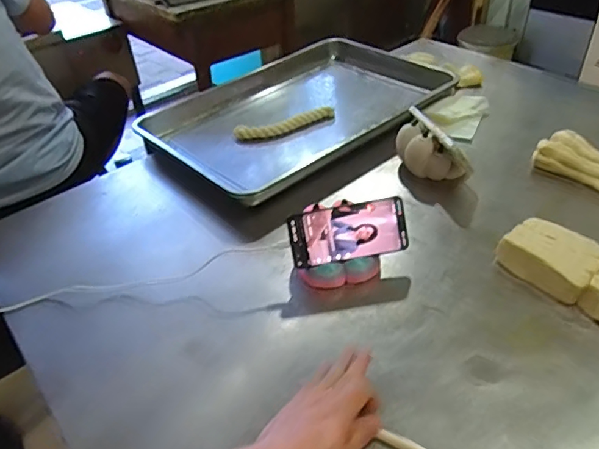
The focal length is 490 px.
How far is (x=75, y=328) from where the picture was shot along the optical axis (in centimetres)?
64.6

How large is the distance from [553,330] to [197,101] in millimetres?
855

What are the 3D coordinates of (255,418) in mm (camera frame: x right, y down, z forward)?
(-51, 226, 569)

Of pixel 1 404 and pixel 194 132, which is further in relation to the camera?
pixel 1 404

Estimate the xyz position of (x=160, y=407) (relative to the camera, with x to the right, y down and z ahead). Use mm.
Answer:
(-167, 219, 583)

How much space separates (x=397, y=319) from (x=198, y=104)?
0.720 meters

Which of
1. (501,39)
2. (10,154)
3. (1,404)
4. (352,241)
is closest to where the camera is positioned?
(352,241)

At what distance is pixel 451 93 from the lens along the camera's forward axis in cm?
105.8

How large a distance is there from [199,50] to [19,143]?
1.743 ft

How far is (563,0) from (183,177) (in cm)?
191.8

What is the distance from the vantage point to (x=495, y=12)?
2.405m

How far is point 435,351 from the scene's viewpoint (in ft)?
1.917

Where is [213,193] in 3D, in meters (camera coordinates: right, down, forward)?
(-0.149, -0.054, 0.844)

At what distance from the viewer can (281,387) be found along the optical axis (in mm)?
582

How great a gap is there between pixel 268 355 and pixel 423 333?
0.195m

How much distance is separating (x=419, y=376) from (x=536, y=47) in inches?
83.08

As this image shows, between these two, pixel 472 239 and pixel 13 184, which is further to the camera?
pixel 13 184

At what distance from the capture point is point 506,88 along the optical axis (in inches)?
88.60

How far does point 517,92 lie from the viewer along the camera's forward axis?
222.3cm

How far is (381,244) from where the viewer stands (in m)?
0.677

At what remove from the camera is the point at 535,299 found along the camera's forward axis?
2.079 ft

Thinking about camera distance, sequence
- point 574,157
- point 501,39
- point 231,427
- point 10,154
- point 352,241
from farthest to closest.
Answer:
point 501,39, point 10,154, point 574,157, point 352,241, point 231,427

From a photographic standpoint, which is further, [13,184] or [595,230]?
[13,184]
